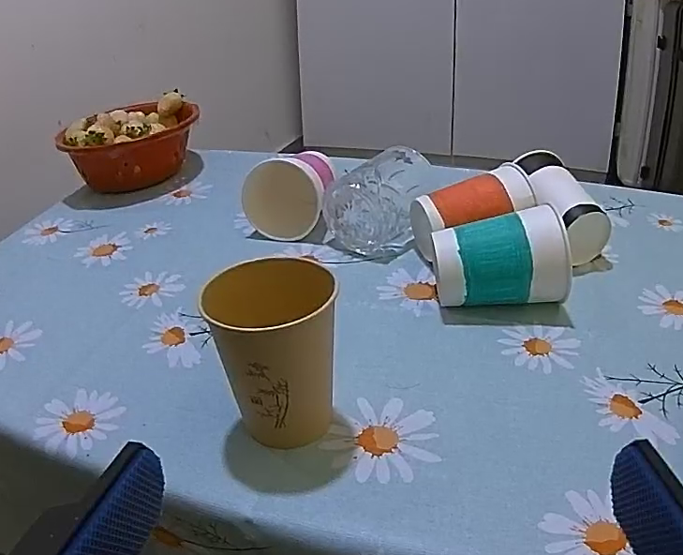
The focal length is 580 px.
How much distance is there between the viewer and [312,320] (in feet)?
0.861

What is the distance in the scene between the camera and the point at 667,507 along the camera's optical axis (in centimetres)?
8.1

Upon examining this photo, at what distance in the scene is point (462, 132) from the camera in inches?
68.46

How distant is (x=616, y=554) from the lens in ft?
0.740

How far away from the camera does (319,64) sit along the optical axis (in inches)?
69.67

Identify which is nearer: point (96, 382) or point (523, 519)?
point (523, 519)

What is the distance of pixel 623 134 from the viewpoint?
1.537 m

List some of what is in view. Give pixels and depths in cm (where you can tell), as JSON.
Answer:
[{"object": "blue daisy cloth", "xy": [484, 383], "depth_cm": 34.1}, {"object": "brown paper cup", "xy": [275, 351], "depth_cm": 26.3}, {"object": "black-sleeved cup", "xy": [569, 205]}, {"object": "clear glass", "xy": [377, 201]}, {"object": "pink cup", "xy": [285, 196], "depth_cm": 50.3}, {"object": "teal-sleeved cup", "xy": [500, 257], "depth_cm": 37.8}]

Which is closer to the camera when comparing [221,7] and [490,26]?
[221,7]

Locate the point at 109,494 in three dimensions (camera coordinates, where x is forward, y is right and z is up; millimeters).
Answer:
(91, -42, -38)

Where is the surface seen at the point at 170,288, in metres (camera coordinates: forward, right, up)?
(0.459, -0.141, -0.008)

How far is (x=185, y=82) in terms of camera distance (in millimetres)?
1292

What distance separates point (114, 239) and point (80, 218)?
0.088 meters

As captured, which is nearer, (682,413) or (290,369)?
(290,369)

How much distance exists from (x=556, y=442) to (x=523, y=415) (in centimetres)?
2.8

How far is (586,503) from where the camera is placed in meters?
0.254

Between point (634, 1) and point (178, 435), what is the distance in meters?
1.629

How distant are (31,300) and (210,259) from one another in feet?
0.548
